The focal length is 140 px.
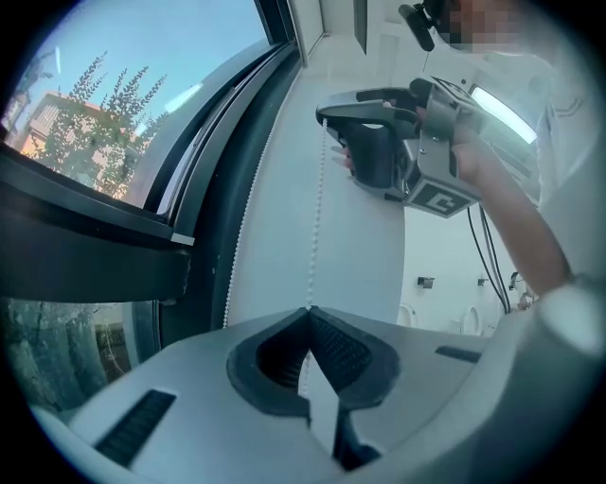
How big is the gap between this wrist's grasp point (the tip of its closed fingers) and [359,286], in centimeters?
7.4

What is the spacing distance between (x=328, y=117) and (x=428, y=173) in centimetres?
11.8

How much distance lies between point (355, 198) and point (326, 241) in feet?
0.23

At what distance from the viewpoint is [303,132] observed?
0.22 m

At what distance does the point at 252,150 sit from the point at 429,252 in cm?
206.5

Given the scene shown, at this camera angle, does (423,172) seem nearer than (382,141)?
Yes

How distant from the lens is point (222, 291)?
0.549 ft

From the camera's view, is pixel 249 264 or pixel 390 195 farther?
pixel 249 264

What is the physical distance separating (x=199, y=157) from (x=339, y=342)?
0.24m

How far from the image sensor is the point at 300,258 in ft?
0.59

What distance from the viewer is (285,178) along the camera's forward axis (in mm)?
206

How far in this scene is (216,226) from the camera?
0.557ft

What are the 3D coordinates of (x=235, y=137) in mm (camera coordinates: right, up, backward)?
(-117, 173, -196)

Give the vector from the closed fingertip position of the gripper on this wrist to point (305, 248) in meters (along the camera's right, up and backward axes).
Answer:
(-0.007, 0.044, -0.073)

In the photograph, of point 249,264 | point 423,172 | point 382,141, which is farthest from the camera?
point 249,264

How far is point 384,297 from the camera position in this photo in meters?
0.15

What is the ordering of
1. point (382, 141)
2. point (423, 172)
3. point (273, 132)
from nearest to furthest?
point (423, 172), point (382, 141), point (273, 132)

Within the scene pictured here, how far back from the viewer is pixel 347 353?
6.6cm

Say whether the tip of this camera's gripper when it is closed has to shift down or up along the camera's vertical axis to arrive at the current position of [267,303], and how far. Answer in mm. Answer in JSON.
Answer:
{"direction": "down", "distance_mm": 31}

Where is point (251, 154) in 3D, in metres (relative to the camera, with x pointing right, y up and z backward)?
(-0.082, 0.132, -0.192)

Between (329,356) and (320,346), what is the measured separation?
0.01 meters

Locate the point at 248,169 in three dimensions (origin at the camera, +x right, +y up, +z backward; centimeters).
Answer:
(-8.4, 10.7, -19.3)

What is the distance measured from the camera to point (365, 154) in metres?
0.13

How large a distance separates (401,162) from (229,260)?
231 mm

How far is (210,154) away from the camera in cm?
15.7

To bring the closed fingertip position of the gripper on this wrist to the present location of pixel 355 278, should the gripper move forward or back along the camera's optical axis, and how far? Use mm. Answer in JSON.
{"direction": "forward", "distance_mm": 51}

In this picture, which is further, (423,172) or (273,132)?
(273,132)
